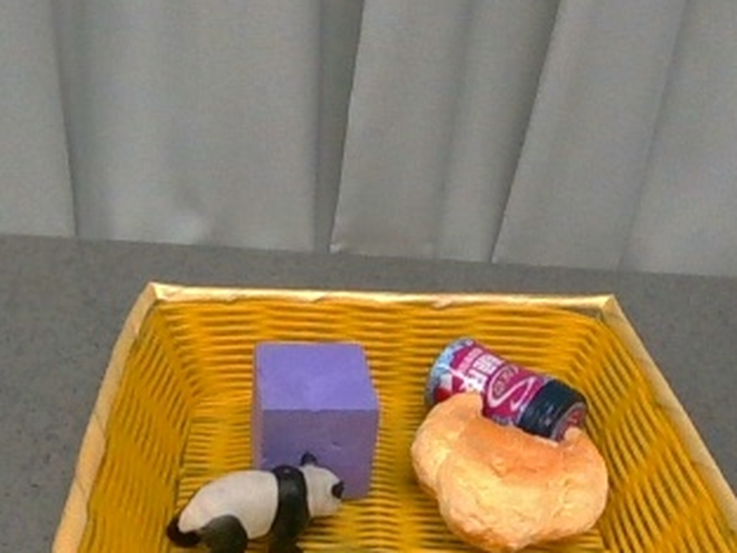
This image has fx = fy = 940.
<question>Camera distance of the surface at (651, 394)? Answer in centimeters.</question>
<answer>about 49.8 centimeters</answer>
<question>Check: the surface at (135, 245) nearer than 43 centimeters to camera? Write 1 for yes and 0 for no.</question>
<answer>0</answer>
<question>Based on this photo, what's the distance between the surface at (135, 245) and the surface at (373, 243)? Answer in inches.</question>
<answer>about 7.2 inches</answer>
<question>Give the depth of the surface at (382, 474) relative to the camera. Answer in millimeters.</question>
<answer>about 507 millimeters</answer>
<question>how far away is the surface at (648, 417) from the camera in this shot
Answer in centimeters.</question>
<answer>about 49.0 centimeters</answer>
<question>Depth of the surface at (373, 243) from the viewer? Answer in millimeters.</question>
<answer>about 731 millimeters</answer>
